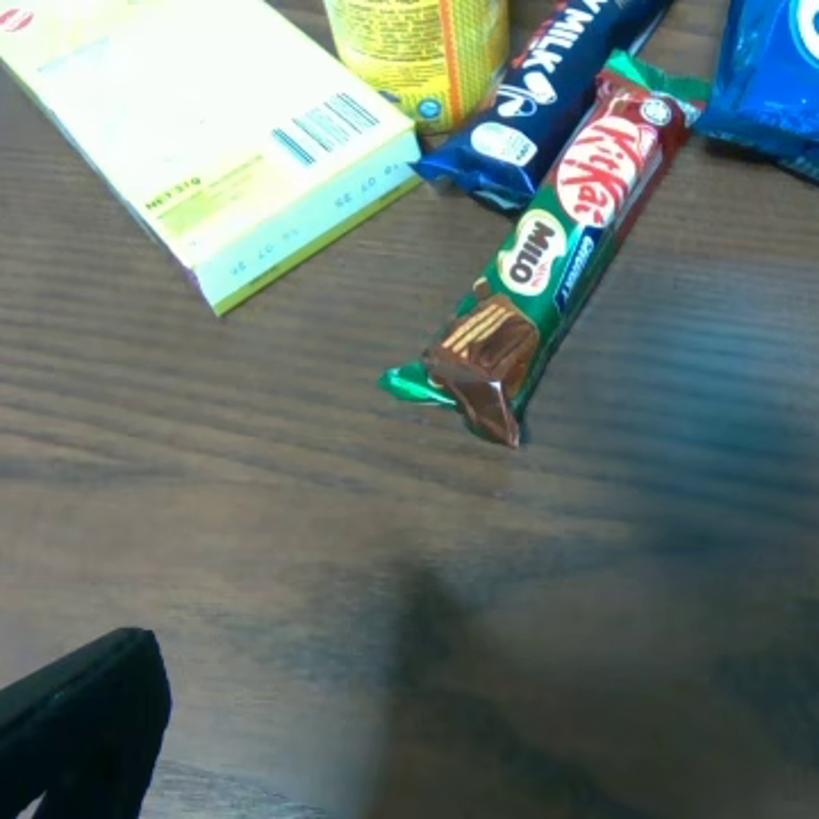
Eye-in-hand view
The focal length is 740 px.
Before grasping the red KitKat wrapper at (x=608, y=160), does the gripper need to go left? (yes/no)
No

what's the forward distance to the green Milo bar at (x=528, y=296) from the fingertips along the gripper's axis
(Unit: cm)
Approximately 11.3 cm

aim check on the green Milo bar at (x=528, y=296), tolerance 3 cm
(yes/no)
Yes

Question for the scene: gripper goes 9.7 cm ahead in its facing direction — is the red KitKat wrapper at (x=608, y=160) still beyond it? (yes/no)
Yes

